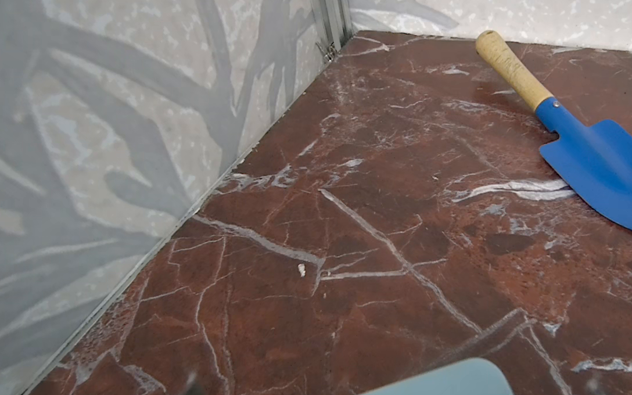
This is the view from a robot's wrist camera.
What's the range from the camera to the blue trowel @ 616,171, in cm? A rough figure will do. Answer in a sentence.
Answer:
In camera coordinates, the blue trowel @ 616,171 has a depth of 21 cm.
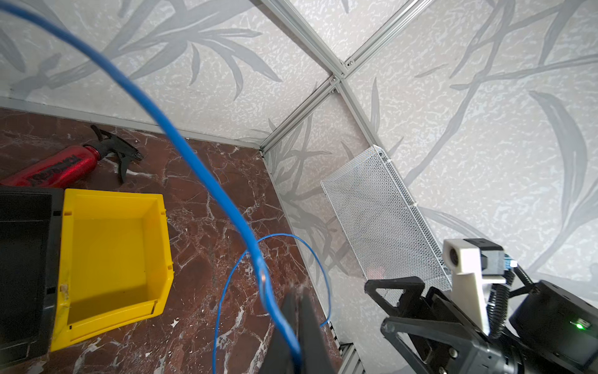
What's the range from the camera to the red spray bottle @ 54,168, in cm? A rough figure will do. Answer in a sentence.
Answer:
In camera coordinates, the red spray bottle @ 54,168 has a depth of 31 cm.
